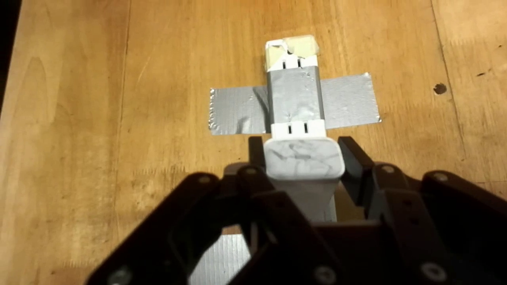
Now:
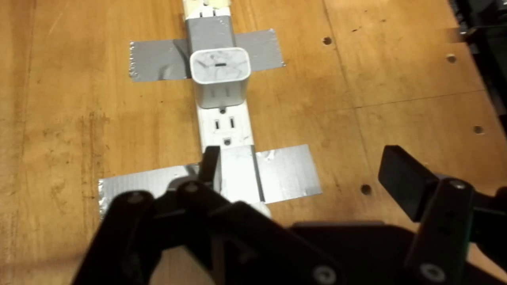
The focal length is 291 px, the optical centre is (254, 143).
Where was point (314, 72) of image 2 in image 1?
[419, 130]
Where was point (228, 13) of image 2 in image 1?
[315, 63]
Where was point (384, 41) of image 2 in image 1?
out of view
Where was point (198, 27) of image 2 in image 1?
[280, 81]
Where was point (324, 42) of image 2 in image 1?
[436, 90]
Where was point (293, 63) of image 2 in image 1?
[392, 118]
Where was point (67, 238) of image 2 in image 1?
out of view
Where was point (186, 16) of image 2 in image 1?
[268, 67]
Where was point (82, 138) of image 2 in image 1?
[164, 192]
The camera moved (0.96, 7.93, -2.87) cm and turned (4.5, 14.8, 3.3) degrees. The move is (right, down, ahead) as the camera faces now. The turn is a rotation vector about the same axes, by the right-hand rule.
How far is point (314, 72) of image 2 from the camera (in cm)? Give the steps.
Same point in image 1: (419, 130)
Lens distortion: small
Without the rotation = (419, 130) rotated by (-4.5, -14.8, -3.3) degrees = (330, 147)
Shift in y = 147 - 72 = 75 px
Pixels from centre = 147 - 143 = 4 px
Depth = (focal length * move down - pixels from centre * move ahead) / shift = (291 * 7.93 - 4 * (-2.87)) / 75 = (2307.63 - (-11.48)) / 75 = 2319.11 / 75 = 30.9 cm
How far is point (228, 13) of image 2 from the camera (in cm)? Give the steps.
Same point in image 1: (315, 63)
Lens distortion: small
Without the rotation = (315, 63) rotated by (-4.5, -14.8, -3.3) degrees = (235, 87)
Shift in y = 87 - 13 = 74 px
Pixels from centre = 87 - 143 = -56 px
Depth = (focal length * move down - pixels from centre * move ahead) / shift = (291 * 7.93 - (-56) * (-2.87)) / 74 = (2307.63 - 160.72) / 74 = 2146.91 / 74 = 29.0 cm
